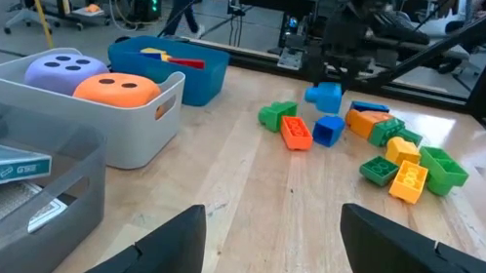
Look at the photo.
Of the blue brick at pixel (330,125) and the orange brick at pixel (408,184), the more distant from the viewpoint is the blue brick.
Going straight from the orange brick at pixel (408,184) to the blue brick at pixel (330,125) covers 6 in.
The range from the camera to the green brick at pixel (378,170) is 16 in.
